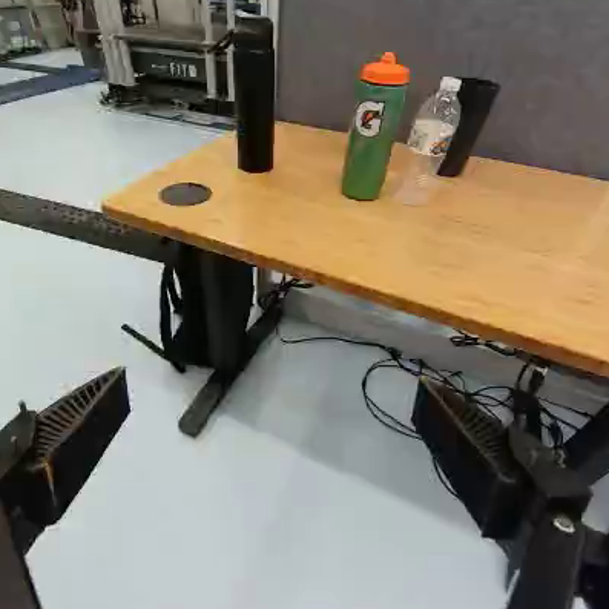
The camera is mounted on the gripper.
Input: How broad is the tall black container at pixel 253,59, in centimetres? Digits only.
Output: 6.7
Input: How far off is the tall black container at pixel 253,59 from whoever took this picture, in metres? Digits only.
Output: 0.586
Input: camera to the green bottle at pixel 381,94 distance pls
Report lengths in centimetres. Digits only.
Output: 53.0
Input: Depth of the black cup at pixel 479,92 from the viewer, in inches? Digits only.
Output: 24.8
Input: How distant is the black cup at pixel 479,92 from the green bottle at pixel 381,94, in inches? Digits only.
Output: 9.2
